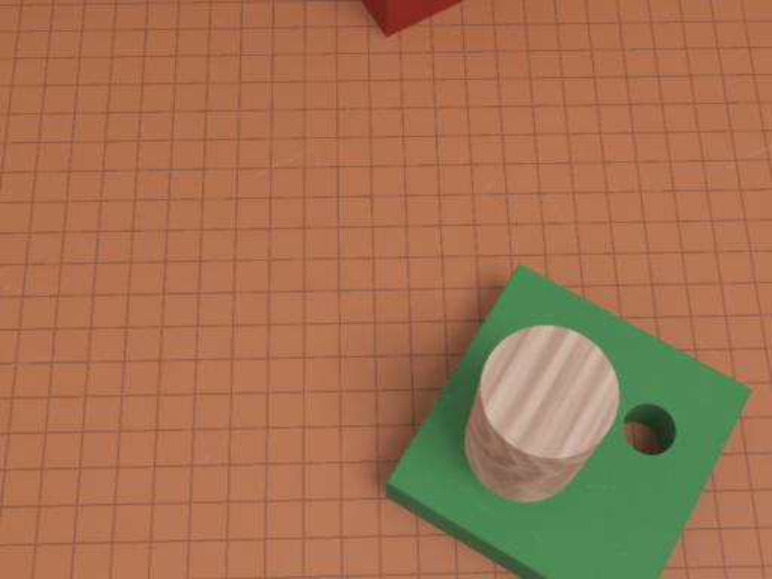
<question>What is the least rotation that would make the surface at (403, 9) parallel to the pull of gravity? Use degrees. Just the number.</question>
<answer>0</answer>
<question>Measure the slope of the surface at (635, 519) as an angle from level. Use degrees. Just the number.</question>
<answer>0</answer>
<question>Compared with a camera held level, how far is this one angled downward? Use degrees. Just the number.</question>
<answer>68</answer>
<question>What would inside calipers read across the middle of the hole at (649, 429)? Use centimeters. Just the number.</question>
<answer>1.9</answer>
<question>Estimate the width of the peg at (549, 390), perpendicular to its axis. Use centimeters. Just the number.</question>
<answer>4.2</answer>
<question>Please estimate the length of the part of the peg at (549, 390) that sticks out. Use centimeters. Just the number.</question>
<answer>6.3</answer>
